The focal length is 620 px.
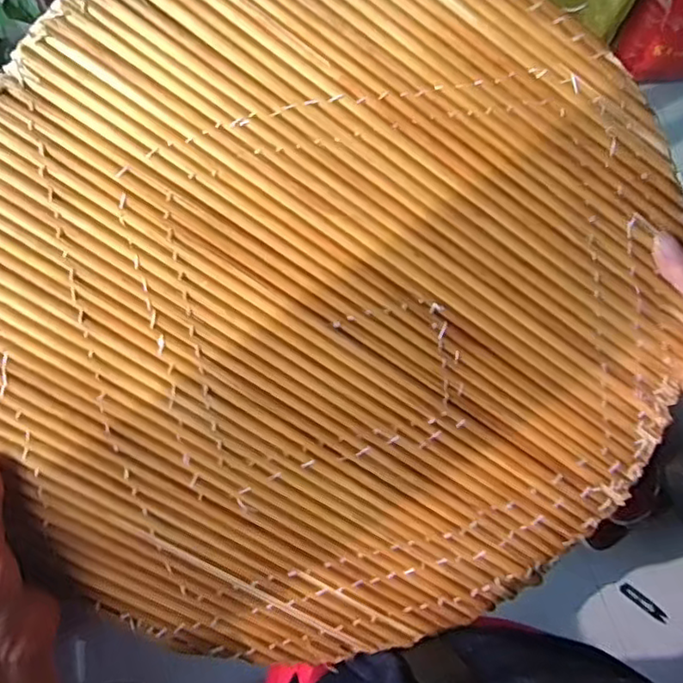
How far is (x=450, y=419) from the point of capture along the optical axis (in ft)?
1.315

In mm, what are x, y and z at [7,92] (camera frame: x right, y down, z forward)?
(-179, -133, 311)

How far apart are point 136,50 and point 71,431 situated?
0.217 meters

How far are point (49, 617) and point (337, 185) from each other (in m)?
0.299

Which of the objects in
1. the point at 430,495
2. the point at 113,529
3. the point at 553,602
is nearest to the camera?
the point at 113,529

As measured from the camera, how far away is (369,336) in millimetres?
380

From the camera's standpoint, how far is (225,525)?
39.0cm

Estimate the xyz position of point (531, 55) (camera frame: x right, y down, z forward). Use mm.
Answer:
(111, -169, 356)

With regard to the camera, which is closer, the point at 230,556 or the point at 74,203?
the point at 74,203

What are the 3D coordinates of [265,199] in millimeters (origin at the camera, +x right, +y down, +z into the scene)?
(-45, -84, 351)

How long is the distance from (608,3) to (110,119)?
1.763 metres

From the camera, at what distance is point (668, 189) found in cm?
38.1

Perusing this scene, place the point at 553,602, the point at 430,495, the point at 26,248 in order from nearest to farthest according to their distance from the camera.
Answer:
1. the point at 26,248
2. the point at 430,495
3. the point at 553,602

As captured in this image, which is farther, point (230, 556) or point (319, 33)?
point (230, 556)

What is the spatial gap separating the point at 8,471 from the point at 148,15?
0.267m

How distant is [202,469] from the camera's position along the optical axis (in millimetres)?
378

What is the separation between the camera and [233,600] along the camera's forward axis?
40.7 centimetres

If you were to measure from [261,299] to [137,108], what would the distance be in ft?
0.419

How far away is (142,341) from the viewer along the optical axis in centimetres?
35.2

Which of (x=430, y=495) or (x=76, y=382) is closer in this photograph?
(x=76, y=382)

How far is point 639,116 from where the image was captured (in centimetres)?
37.0

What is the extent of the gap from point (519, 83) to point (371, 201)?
0.366 ft

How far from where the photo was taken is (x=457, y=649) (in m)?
0.414
